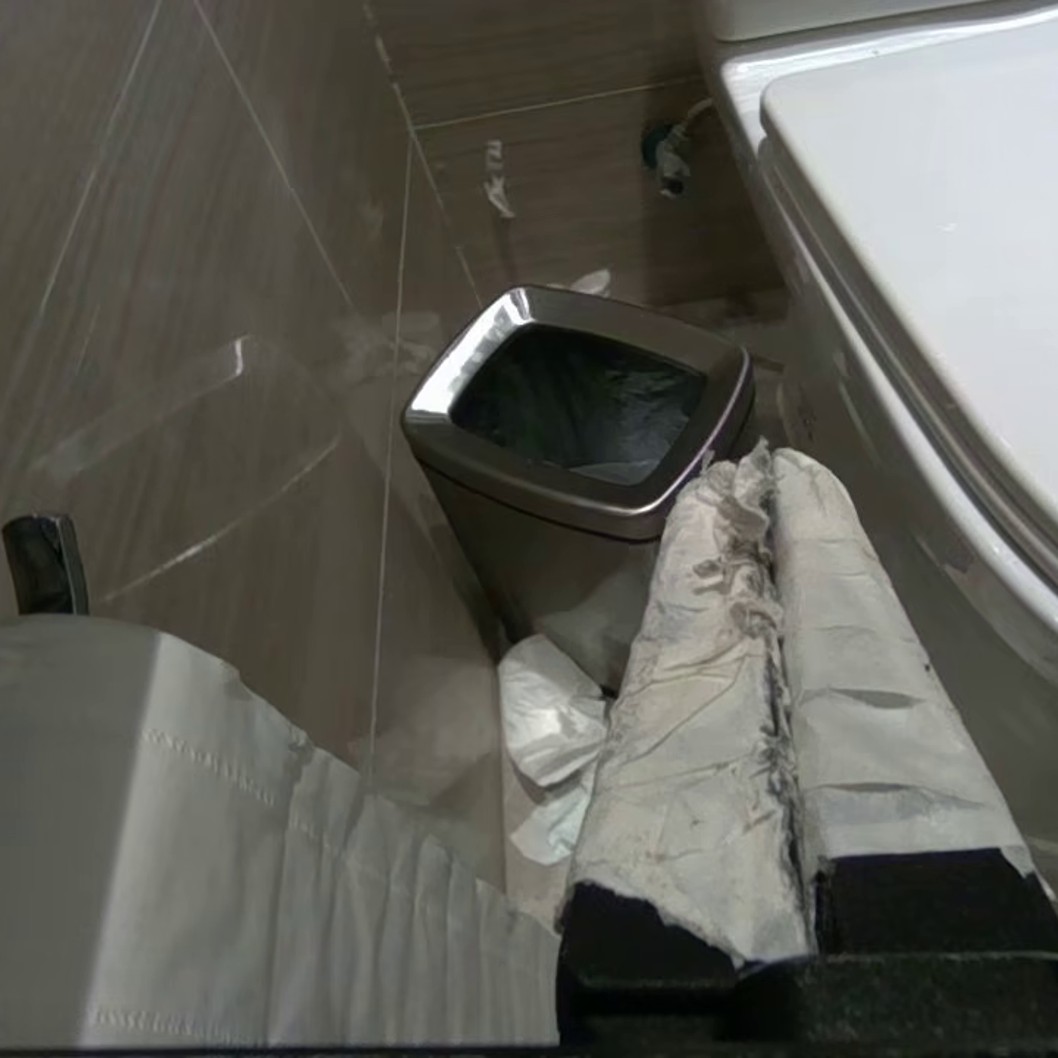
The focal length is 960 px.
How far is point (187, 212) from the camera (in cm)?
48.9
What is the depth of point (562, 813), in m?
0.801
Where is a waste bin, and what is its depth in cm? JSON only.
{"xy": [582, 398], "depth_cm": 80.0}
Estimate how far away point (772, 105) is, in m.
0.595
